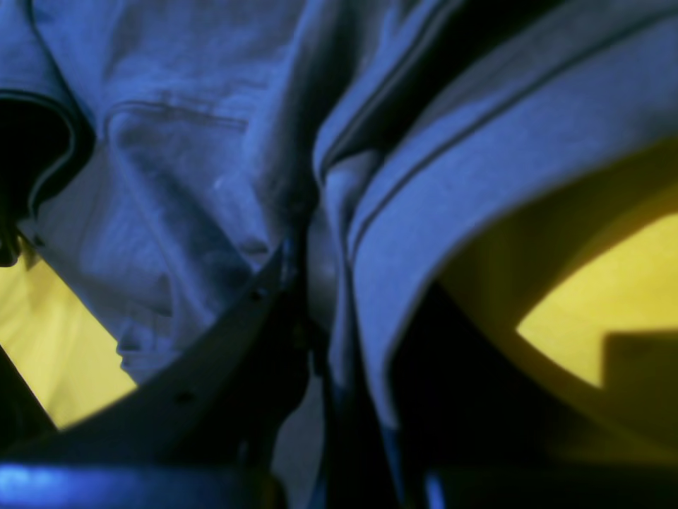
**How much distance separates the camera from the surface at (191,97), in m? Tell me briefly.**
Roughly 0.142 metres from the viewpoint.

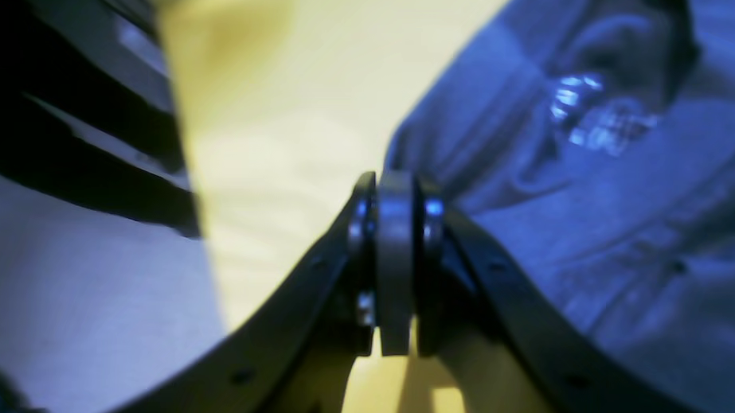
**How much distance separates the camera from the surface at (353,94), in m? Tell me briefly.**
Roughly 0.233 metres from the viewpoint.

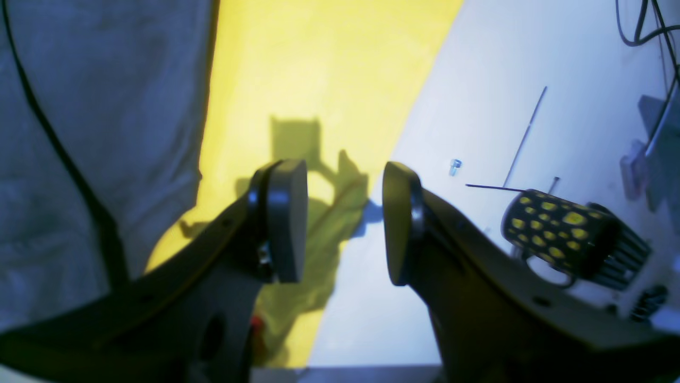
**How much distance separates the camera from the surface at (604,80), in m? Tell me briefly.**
Roughly 0.390 metres from the viewpoint.

